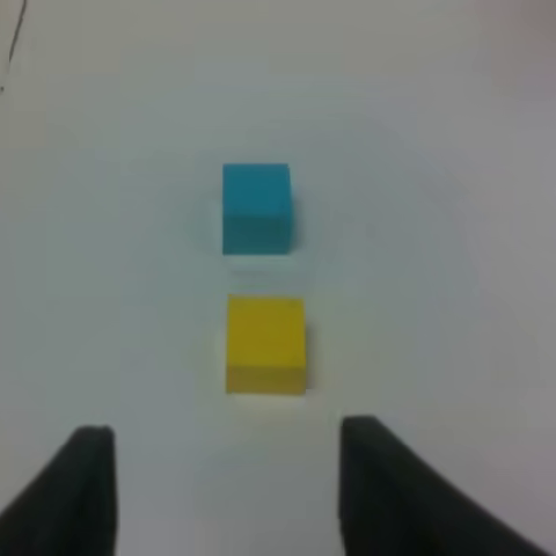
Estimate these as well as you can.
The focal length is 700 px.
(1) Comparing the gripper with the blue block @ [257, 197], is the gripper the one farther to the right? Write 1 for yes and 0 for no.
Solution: 0
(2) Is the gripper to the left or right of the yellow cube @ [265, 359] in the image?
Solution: left
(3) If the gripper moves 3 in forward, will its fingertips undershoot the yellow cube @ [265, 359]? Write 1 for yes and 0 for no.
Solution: 1
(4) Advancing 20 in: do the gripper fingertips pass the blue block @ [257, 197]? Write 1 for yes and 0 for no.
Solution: 1
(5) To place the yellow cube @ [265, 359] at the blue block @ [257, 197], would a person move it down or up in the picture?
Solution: up
